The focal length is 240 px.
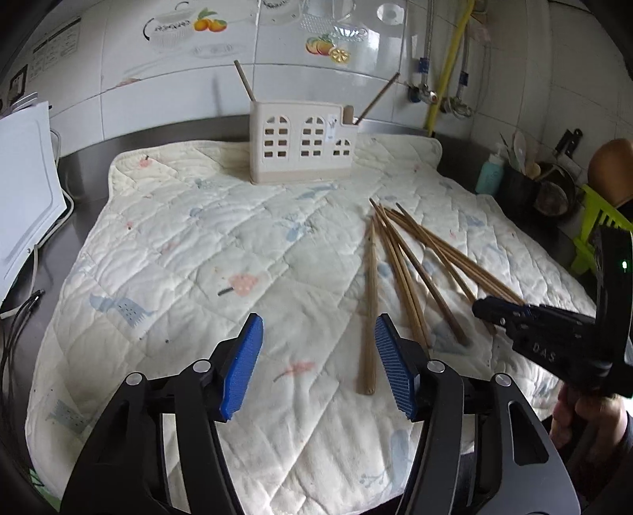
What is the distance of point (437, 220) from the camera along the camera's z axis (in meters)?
0.356

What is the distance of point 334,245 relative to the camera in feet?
0.889

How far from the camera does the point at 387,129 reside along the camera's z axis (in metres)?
0.509

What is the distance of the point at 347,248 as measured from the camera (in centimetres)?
26.9

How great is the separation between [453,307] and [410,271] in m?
0.062

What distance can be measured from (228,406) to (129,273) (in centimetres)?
21.8

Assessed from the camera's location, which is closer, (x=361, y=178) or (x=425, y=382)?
(x=425, y=382)

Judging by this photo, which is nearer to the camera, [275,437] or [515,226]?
[275,437]

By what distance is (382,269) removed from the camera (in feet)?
0.809

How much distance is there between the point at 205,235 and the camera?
262mm

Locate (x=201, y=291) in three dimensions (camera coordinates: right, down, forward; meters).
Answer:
(-0.105, 0.031, 0.197)

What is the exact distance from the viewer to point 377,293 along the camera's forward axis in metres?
0.218

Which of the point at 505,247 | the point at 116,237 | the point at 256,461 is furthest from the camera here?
the point at 505,247

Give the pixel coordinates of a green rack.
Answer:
(585,227)

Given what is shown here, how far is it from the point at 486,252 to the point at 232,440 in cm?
36.5

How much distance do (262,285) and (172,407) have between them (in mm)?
155

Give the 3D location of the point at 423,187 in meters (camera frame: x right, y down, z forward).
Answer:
(0.222, -0.145, 0.471)

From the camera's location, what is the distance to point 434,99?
432 mm
